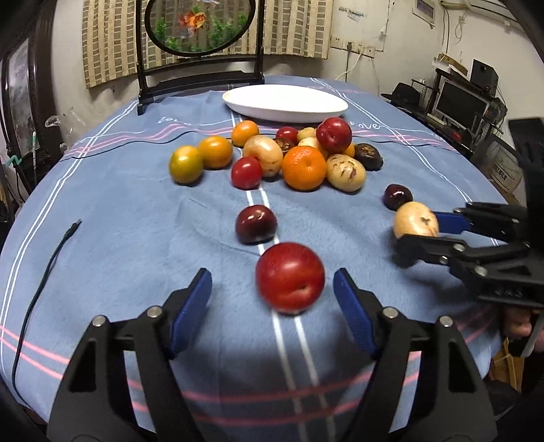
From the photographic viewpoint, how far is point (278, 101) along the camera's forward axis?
0.420m

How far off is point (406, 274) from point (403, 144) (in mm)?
284

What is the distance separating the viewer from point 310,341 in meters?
0.104

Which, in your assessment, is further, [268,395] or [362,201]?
[362,201]

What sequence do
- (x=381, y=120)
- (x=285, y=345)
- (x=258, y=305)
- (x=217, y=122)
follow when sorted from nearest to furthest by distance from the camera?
1. (x=285, y=345)
2. (x=258, y=305)
3. (x=217, y=122)
4. (x=381, y=120)

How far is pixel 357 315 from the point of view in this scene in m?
0.078

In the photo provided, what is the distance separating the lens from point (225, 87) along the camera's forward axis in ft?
1.794

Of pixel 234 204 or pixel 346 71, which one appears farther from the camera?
pixel 346 71

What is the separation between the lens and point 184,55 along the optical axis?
402 millimetres

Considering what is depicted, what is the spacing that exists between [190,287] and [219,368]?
4.7 centimetres

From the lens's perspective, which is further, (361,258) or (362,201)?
(362,201)

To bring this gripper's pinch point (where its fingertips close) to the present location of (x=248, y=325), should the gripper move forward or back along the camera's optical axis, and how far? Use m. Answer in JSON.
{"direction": "back", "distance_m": 0.019}

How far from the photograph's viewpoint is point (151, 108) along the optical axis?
1.394 ft

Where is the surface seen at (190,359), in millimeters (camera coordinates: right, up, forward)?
(-45, -79, 88)

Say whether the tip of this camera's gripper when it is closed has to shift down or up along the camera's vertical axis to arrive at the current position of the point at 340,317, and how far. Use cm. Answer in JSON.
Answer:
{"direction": "down", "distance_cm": 3.0}

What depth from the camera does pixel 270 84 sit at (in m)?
0.557

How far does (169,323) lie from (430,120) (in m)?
1.383

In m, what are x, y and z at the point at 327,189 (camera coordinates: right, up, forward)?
(0.056, 0.027, 0.207)

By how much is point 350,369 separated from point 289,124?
1.101 feet

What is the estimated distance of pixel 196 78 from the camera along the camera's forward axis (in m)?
0.466

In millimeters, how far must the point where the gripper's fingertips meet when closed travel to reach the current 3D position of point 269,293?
26

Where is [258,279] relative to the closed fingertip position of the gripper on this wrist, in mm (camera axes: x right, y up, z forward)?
(-7, 0, -20)

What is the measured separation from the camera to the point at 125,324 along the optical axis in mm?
64

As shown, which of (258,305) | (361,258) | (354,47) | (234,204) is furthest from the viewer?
(354,47)

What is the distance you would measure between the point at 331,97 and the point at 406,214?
39.5 cm

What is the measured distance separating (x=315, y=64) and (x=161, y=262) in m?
1.342

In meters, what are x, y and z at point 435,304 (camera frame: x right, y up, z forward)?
(0.125, -0.068, 0.113)
